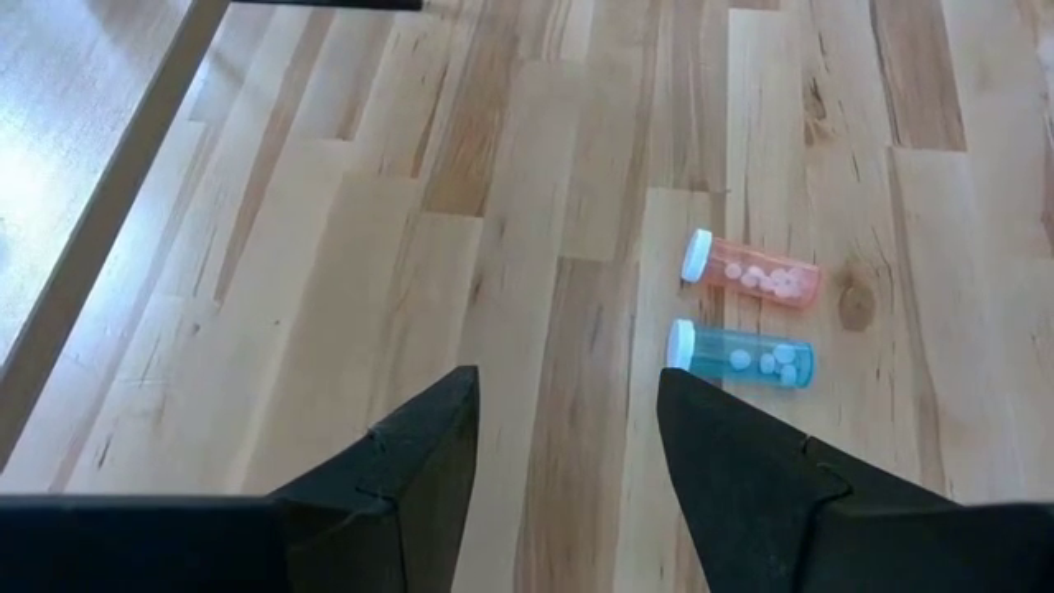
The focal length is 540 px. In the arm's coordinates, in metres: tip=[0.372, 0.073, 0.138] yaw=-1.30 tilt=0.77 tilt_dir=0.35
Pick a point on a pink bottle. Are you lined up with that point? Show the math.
Pink bottle: pixel (753, 275)
Spot straight below the gripper: (578, 473)
Error right in the picture ≈ 0.091 m
Error up in the picture ≈ 0.094 m
Picture right, in the arm's axes = (cos(yaw), sin(yaw)) = (cos(-1.30), sin(-1.30)) = (0.267, -0.964)
Picture up, in the arm's axes = (-sin(yaw), cos(yaw)) = (0.964, 0.267)
Move = error right × picture right + error up × picture up = 0.091 × (0.267, -0.964) + 0.094 × (0.964, 0.267) = (0.115, -0.063) m
Target = tip + move = (0.372, 0.073) + (0.115, -0.063) = (0.487, 0.010) m
Distance to move = √(0.115² + (-0.063)²) = 0.131 m
Lined up (within 0.02 m)? 0.131 ≥ 0.02, so no
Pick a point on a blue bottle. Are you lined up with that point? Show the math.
Blue bottle: pixel (743, 356)
Spot straight below the gripper: (578, 473)
Error right in the picture ≈ 0.078 m
Error up in the picture ≈ 0.051 m
Picture right, in the arm's axes = (cos(yaw), sin(yaw)) = (cos(-1.30), sin(-1.30)) = (0.267, -0.964)
Picture up, in the arm's axes = (-sin(yaw), cos(yaw)) = (0.964, 0.267)
Move = error right × picture right + error up × picture up = 0.078 × (0.267, -0.964) + 0.051 × (0.964, 0.267) = (0.070, -0.062) m
Target = tip + move = (0.372, 0.073) + (0.070, -0.062) = (0.442, 0.011) m
Distance to move = √(0.070² + (-0.062)²) = 0.094 m
Lined up (within 0.02 m)? 0.094 ≥ 0.02, so no
